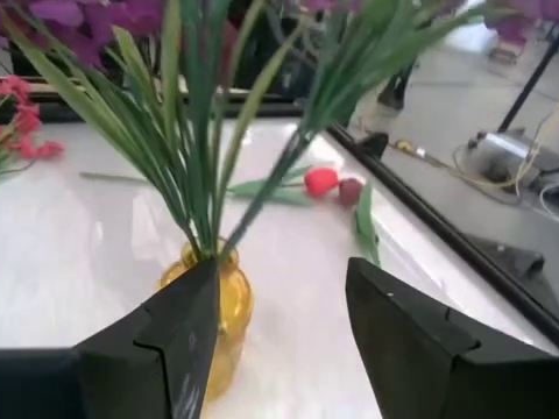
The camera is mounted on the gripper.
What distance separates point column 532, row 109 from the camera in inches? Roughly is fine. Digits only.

120

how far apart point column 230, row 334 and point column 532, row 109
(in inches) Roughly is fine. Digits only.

139

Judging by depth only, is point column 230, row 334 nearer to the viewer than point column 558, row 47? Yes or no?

Yes

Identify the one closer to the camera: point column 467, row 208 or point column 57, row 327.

point column 57, row 327

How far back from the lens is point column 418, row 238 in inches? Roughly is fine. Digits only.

19

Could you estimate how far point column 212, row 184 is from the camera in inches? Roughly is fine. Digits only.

8

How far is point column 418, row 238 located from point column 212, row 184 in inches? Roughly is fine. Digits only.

14

